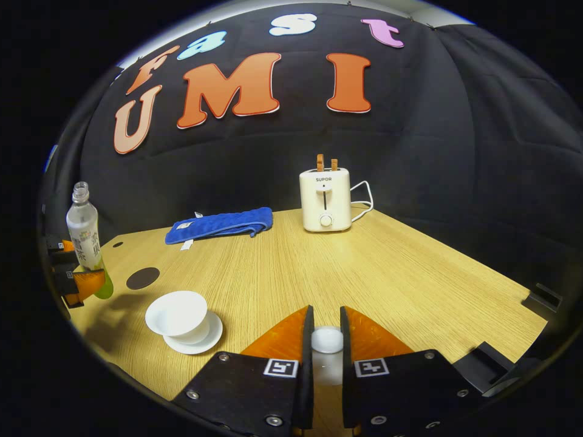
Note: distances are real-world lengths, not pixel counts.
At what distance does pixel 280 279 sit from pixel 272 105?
72.9 cm

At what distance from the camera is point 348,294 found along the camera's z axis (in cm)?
27.3

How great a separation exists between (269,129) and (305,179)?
368mm

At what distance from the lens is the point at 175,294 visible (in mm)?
207

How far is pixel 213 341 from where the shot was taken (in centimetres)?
17.4

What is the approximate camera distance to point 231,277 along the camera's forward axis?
1.216 ft

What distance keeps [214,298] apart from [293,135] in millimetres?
711

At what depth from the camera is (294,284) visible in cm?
32.2

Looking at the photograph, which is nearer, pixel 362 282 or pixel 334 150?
pixel 362 282

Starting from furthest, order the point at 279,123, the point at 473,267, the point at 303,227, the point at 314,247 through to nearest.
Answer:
the point at 279,123
the point at 303,227
the point at 314,247
the point at 473,267

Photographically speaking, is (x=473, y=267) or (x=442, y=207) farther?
(x=442, y=207)

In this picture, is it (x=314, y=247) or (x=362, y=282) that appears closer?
(x=362, y=282)

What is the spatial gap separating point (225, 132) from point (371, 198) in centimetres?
71.0

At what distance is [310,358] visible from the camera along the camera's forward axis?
75mm

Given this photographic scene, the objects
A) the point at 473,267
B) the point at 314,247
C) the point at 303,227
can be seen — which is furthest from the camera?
the point at 303,227

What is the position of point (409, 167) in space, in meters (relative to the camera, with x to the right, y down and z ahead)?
(0.565, -0.290, 0.805)

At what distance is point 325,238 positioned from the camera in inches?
20.82

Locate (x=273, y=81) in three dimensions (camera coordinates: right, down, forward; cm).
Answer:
(-10.6, -64.6, 62.5)

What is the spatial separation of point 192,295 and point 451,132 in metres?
0.990

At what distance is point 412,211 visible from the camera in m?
0.818

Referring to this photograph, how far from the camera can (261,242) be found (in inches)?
21.71

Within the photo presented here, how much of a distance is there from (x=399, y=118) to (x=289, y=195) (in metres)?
0.679

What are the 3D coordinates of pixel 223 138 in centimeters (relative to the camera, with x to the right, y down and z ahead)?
(-28.8, -36.8, 71.0)
